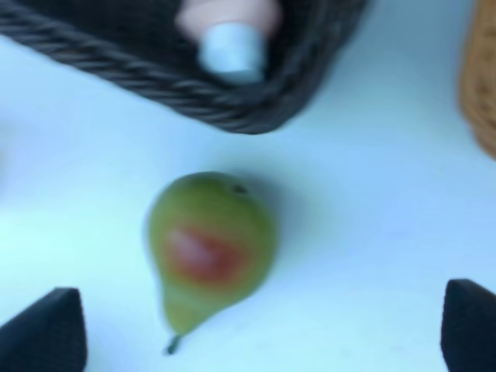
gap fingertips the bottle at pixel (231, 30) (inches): 5
